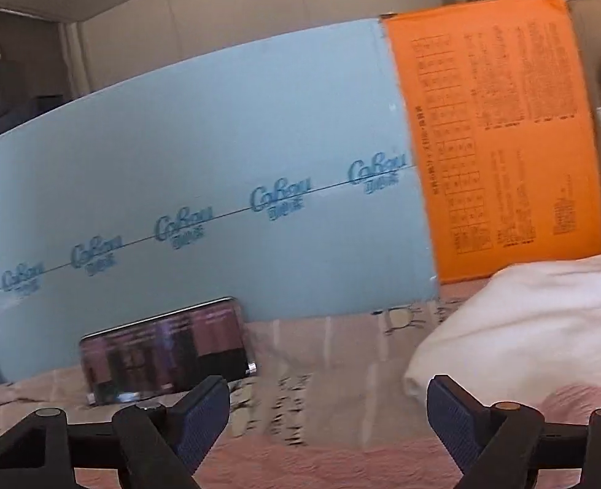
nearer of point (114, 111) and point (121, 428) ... point (121, 428)
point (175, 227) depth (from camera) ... 38.5 cm
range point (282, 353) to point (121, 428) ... 30.1 cm
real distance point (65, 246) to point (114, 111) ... 12.8 cm
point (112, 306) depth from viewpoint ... 39.4 cm
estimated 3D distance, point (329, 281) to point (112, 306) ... 20.0 cm
